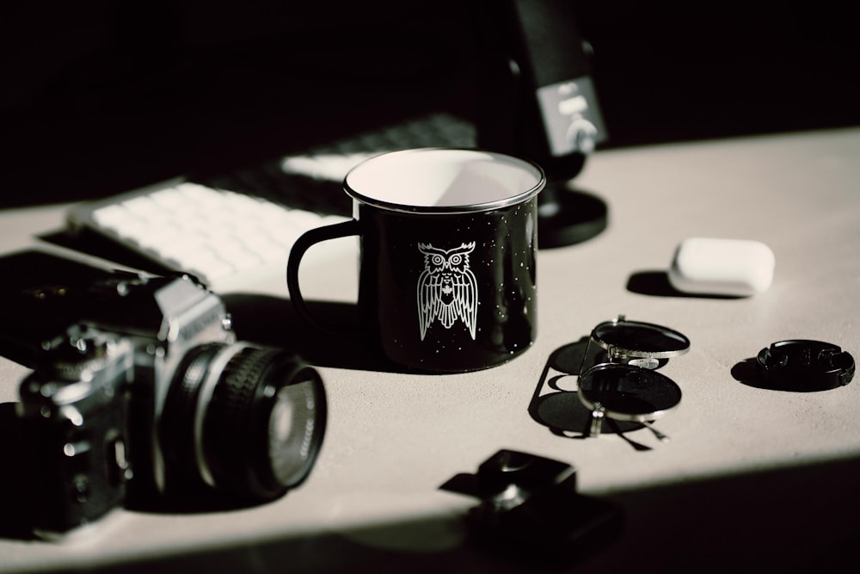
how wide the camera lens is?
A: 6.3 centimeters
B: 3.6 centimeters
A

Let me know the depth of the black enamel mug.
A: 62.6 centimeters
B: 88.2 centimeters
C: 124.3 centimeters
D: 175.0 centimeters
A

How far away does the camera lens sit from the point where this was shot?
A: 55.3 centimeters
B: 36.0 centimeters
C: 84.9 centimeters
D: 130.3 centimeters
A

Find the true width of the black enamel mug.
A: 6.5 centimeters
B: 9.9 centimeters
B

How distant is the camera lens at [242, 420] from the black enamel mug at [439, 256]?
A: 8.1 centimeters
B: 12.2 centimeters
B

